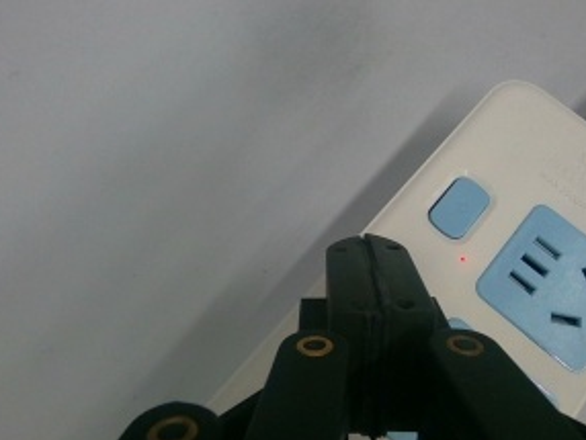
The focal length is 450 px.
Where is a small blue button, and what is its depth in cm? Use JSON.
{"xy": [455, 211], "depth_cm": 12.3}
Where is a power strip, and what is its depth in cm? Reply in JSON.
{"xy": [539, 224], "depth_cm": 12.3}
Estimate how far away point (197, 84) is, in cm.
16.3
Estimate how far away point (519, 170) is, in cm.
12.7
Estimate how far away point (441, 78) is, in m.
0.170
